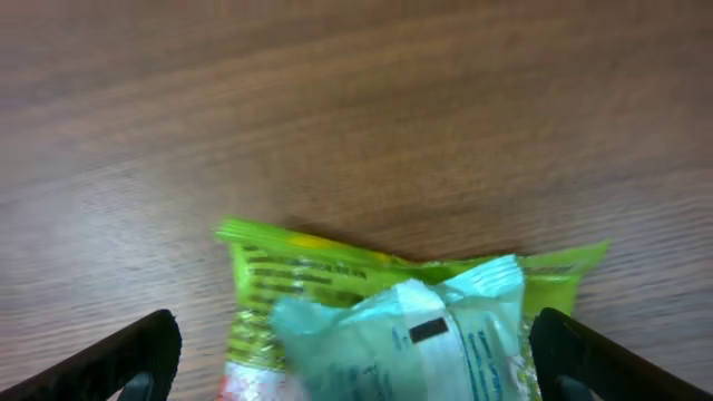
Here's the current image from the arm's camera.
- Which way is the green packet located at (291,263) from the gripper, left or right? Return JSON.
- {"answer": "left"}
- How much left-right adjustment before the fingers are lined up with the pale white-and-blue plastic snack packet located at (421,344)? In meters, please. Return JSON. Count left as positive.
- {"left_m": -0.021}
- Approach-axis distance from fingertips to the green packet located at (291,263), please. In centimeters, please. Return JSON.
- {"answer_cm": 4.2}
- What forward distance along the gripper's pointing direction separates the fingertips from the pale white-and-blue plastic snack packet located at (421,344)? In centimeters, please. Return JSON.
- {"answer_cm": 1.0}
